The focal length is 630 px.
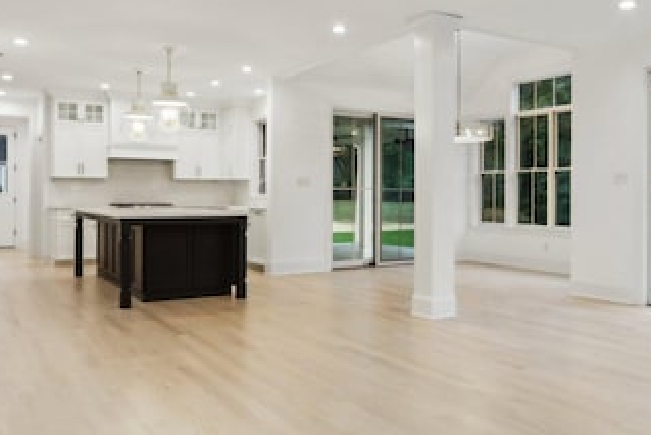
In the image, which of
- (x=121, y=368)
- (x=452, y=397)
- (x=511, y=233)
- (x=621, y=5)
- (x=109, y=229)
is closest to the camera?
(x=452, y=397)

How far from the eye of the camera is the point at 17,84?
32.5 ft

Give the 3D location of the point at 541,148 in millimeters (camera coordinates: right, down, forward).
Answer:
(3279, -1049, 9269)

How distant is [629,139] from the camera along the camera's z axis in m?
6.54

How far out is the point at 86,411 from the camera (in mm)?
3420

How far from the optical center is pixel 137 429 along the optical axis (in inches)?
124

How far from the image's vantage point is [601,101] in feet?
22.4

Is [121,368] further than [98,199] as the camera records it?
No

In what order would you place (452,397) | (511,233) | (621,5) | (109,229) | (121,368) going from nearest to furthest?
(452,397), (121,368), (621,5), (109,229), (511,233)

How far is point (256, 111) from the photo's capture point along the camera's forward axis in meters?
10.7

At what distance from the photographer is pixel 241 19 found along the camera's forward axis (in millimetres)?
6115

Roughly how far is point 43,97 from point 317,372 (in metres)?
8.41

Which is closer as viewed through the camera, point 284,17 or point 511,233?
point 284,17

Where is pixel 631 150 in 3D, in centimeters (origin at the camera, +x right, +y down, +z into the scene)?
(330, -73, 652)

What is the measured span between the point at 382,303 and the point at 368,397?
3169mm

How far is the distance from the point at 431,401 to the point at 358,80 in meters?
6.87

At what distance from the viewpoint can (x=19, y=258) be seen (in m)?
11.2

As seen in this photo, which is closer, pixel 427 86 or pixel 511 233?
pixel 427 86

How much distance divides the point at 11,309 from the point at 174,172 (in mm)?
4964

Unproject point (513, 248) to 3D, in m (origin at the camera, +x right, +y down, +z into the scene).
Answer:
(2.97, 0.48, 9.73)

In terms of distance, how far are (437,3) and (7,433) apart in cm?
440

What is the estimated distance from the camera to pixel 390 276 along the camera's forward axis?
29.3ft

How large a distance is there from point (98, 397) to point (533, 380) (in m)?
2.54
